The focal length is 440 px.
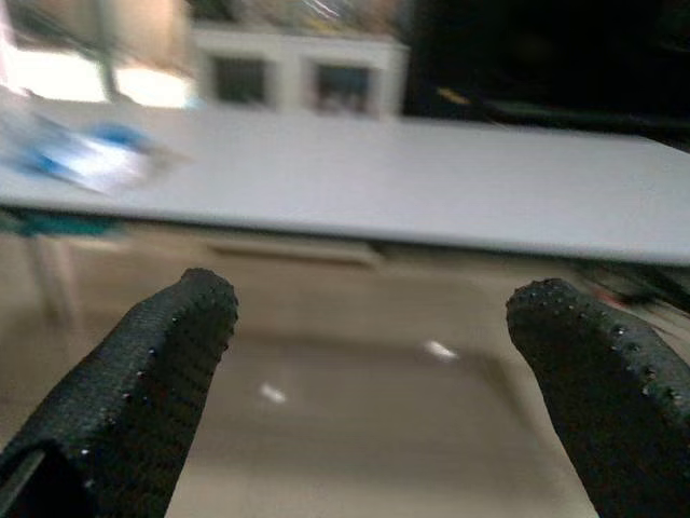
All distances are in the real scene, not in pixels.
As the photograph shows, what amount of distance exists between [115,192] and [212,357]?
434 mm

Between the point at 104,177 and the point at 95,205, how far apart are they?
0.047 meters

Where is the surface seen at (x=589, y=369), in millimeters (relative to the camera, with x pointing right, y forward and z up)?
(43, 76, -20)

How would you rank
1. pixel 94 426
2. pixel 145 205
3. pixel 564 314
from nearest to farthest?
1. pixel 94 426
2. pixel 564 314
3. pixel 145 205

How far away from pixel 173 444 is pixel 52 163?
553 mm

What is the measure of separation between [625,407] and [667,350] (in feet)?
0.038

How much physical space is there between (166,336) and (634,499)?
77 mm

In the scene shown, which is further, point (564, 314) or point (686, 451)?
point (564, 314)

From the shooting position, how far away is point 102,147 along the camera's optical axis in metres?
0.536

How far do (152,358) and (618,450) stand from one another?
0.074m

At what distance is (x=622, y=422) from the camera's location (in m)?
0.068

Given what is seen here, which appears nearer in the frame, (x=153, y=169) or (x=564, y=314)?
(x=564, y=314)

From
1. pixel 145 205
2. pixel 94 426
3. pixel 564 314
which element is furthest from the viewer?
pixel 145 205

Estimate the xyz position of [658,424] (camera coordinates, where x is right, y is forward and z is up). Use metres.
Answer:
(0.044, 0.061, -0.023)

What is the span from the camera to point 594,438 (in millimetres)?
74

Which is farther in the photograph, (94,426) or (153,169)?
(153,169)

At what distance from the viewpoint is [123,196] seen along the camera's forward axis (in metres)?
0.454

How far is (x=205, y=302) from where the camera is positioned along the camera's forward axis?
85 millimetres

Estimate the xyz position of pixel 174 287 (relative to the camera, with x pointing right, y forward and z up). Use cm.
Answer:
(-3.4, 8.7, -0.6)

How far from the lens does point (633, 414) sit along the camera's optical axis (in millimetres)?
65

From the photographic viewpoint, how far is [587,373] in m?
0.077

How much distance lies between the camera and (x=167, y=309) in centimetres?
7.5

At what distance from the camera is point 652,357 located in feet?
0.219
